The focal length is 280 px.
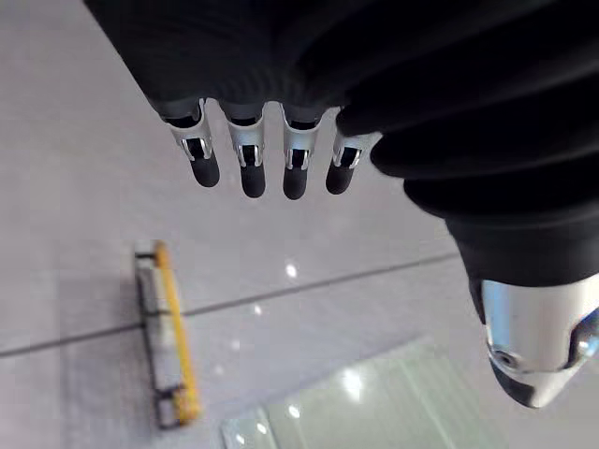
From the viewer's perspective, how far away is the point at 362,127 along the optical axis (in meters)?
0.073

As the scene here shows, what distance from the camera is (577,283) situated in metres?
0.169

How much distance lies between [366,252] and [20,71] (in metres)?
1.044

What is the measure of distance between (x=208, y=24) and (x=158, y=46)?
2.0 centimetres

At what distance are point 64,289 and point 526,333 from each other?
0.614 m

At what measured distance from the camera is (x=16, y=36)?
79.1 centimetres

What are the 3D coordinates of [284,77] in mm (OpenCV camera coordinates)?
(-7, -45, 81)

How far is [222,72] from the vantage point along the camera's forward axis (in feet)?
0.275

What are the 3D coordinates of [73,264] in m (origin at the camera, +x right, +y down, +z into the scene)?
(-0.407, 0.055, 0.491)

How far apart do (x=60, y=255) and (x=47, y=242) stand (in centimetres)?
3.6

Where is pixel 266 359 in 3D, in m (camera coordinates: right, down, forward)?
(-0.075, 0.235, 0.521)

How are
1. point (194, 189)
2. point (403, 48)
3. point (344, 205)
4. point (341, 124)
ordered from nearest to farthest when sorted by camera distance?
point (403, 48) < point (341, 124) < point (194, 189) < point (344, 205)

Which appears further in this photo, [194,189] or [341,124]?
[194,189]

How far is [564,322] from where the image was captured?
18.9 cm

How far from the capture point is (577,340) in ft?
0.642

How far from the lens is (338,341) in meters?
0.609

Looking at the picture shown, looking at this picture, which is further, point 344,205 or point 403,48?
point 344,205

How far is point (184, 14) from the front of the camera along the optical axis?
0.230 ft

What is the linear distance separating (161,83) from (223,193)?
2.281ft

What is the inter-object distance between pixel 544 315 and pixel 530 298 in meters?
0.017

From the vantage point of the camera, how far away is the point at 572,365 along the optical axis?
0.688 ft

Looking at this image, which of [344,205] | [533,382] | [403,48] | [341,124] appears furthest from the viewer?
[344,205]
